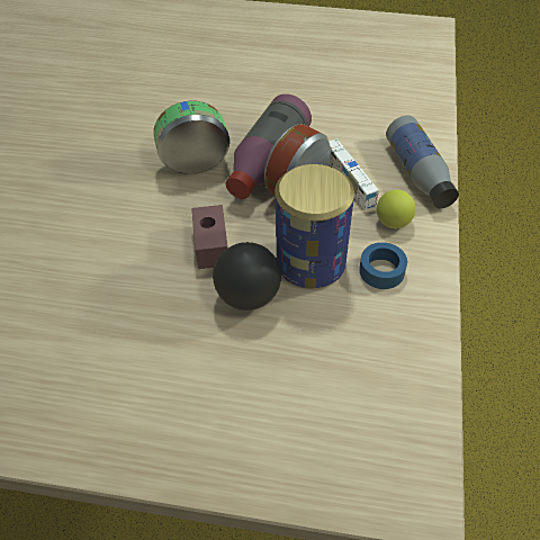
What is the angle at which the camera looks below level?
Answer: 51°
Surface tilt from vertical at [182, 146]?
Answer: 0°
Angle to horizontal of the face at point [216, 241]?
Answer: 1°
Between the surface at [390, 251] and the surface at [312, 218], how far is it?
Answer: 13 cm
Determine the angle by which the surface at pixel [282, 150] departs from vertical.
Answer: 56°
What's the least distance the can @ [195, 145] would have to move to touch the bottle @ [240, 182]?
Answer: 1 cm
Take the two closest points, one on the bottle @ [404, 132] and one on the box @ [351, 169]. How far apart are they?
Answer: 5 cm
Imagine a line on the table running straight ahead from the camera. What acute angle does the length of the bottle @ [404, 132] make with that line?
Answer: 14°
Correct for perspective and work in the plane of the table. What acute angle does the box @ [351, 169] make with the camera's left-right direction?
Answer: 66°
